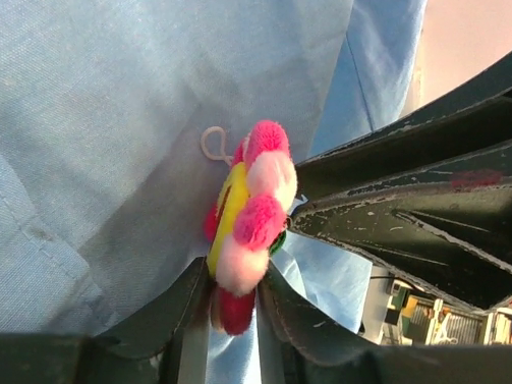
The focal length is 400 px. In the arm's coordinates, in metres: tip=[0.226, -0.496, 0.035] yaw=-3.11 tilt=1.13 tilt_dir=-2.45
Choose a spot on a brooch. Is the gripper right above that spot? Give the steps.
Brooch: pixel (249, 224)
Where the gripper would land: (209, 260)
Gap right in the picture ≈ -0.028 m (measured in the arm's xy plane; from this camera angle, the point appears right of the landing spot)
Gap up in the picture ≈ 0.027 m
Picture right, in the arm's axes = (cos(yaw), sin(yaw)) = (cos(-3.11), sin(-3.11)) = (-1.000, -0.032)
Picture up, in the arm's axes = (-sin(yaw), cos(yaw)) = (0.032, -1.000)
Move = gap right * picture right + gap up * picture up = -0.028 * (-1.000, -0.032) + 0.027 * (0.032, -1.000) = (0.029, -0.026) m
New position = tip + move = (0.226, -0.496) + (0.029, -0.026) = (0.255, -0.522) m
Length of the move = sqrt(0.029^2 + (-0.026)^2) = 0.039 m
Lined up (within 0.02 m)? 0.039 >= 0.02, so no
